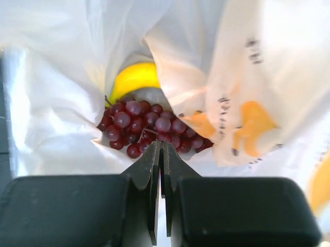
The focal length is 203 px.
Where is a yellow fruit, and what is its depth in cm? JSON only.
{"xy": [135, 78], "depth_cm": 29.7}
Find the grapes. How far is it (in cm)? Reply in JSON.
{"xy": [141, 126], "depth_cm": 28.1}
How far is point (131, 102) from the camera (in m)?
0.280
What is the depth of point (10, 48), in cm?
26.1
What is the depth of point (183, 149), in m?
0.295
